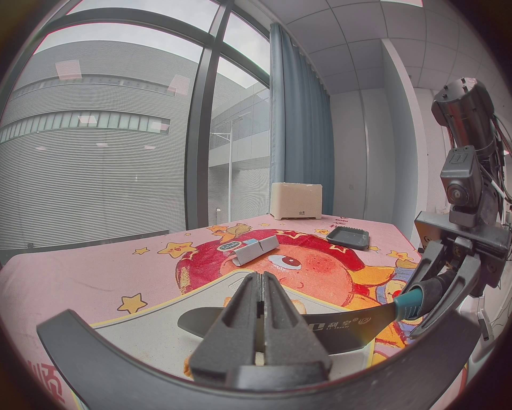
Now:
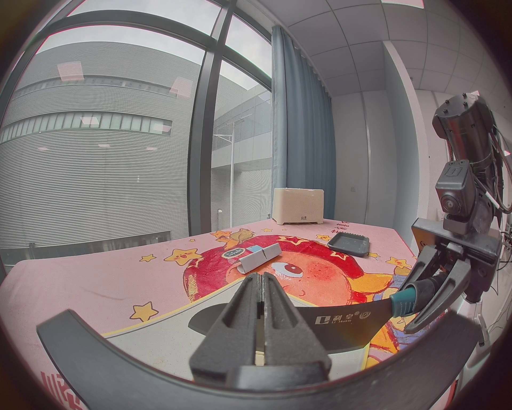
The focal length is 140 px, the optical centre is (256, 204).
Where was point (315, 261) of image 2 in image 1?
[314, 253]
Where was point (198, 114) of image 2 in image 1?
[195, 110]
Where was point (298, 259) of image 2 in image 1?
[295, 251]
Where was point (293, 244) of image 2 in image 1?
[291, 237]
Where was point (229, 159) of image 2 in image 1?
[227, 158]
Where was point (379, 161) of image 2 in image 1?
[378, 159]
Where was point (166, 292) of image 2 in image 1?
[157, 283]
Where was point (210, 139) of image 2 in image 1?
[208, 137]
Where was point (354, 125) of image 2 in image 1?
[352, 123]
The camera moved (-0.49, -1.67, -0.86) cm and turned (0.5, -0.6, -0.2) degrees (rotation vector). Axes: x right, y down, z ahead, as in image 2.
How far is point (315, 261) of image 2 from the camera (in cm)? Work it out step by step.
Same point in image 1: (314, 253)
Lens distortion: too large to triangulate
Depth ≈ 27.9 cm
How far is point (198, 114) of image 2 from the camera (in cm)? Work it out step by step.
Same point in image 1: (195, 110)
Lens distortion: too large to triangulate
Depth ≈ 67.0 cm
